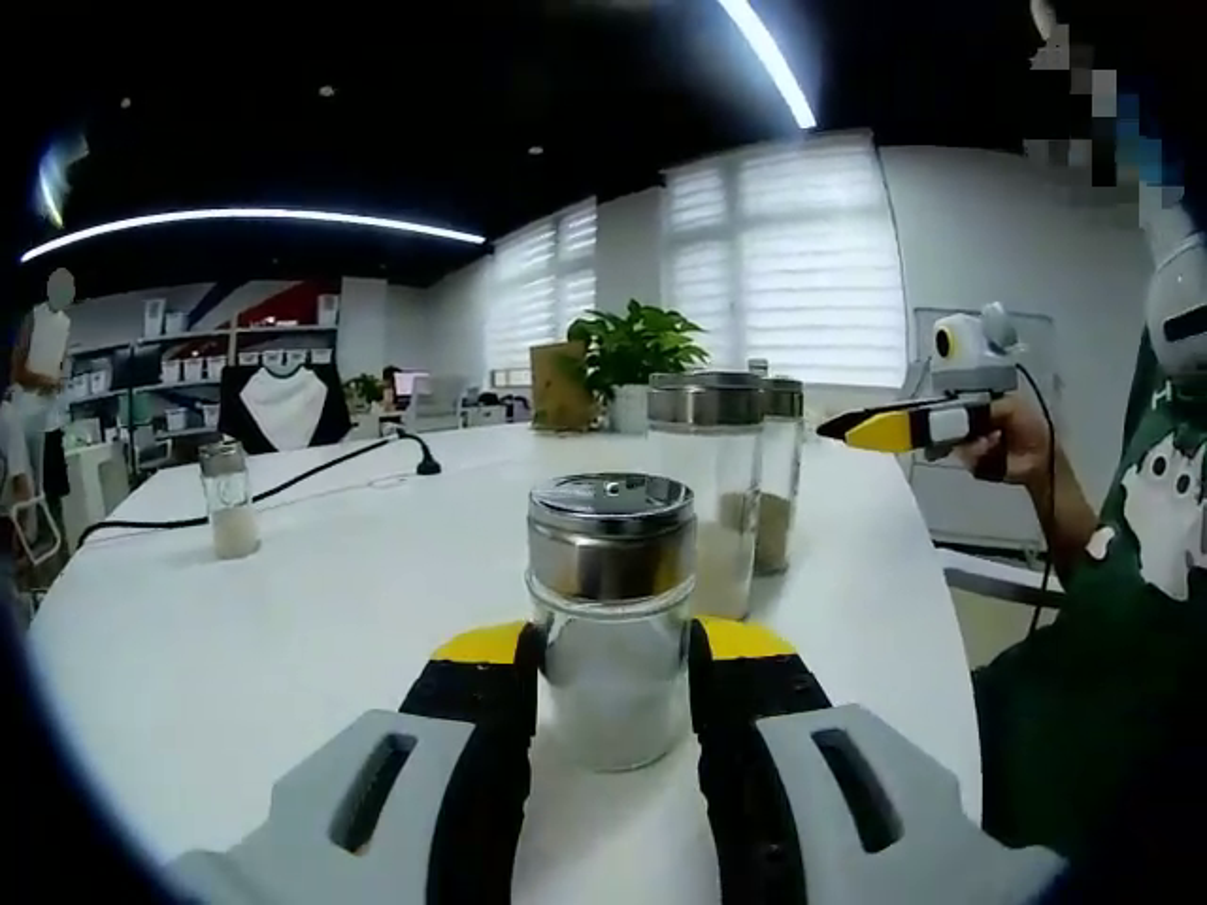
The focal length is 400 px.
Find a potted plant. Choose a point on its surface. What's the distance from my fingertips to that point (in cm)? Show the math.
Where the fingertips would meet: pixel (609, 601), depth ≈ 12.4 cm
Potted plant: pixel (647, 340), depth ≈ 99.5 cm
Forward = object depth − fingertip depth = 99.5 − 12.4 = 87.1 cm
Right of the fingertips ≈ 8.2 cm
Down from the fingertips ≈ -32.8 cm
Distance = √(forward² + right² + down²) = √(87.1² + 8.2² + (-32.8)²) = 93.4 cm
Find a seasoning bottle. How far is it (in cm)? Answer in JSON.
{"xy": [610, 536], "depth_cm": 8.4}
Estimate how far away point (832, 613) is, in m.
0.17
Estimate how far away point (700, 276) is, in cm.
256.6
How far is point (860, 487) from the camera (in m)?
0.43
